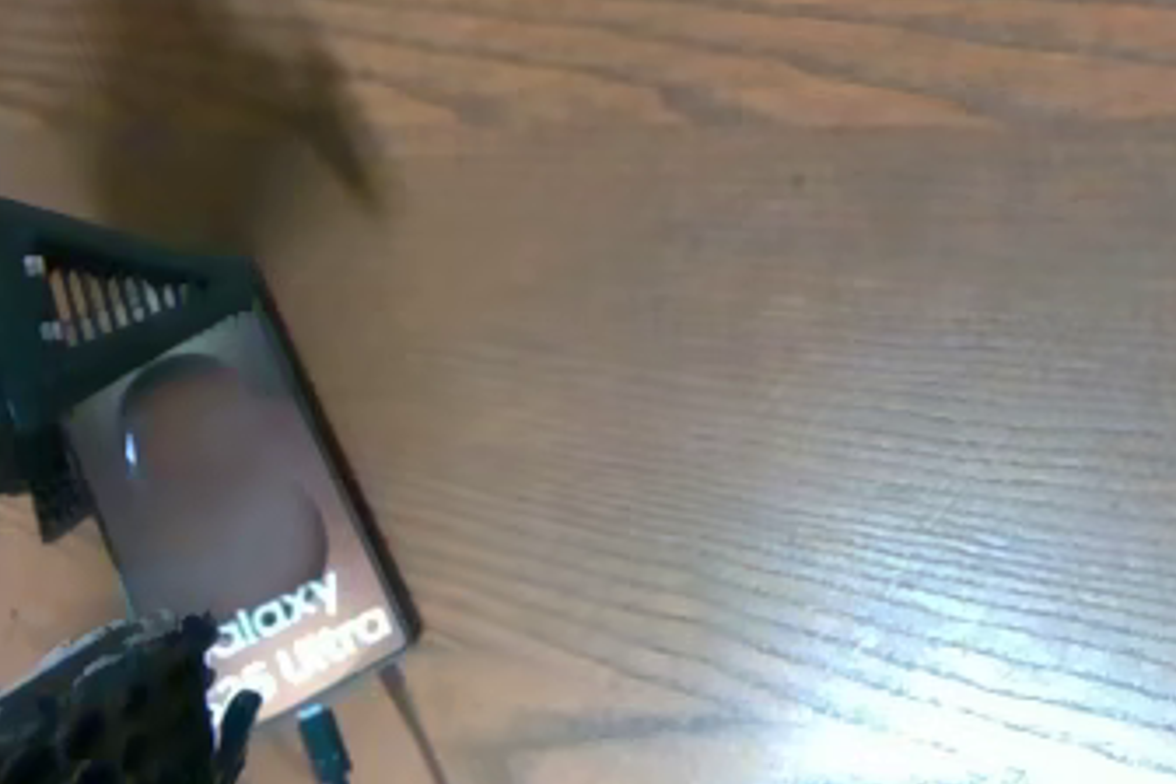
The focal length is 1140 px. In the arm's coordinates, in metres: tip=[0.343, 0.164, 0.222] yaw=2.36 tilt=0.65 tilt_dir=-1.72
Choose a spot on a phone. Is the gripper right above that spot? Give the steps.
Phone: pixel (232, 512)
Spot straight below the gripper: (1089, 458)
Gap right in the image ≈ -0.291 m
Gap up in the image ≈ -0.029 m
Image right, in the arm's axes = (cos(yaw), sin(yaw)) = (cos(2.36), sin(2.36)) = (-0.710, 0.704)
Image up, in the arm's axes = (-sin(yaw), cos(yaw)) = (-0.704, -0.710)
Move = gap right × image right + gap up × image up = -0.291 × (-0.710, 0.704) + (-0.029) × (-0.704, -0.710) = (0.227, -0.184) m
New position = tip + move = (0.343, 0.164) + (0.227, -0.184) = (0.570, -0.020) m
Distance to move = √(0.227² + (-0.184)²) = 0.292 m
Lined up (within 0.02 m)? 0.292 ≥ 0.02, so no
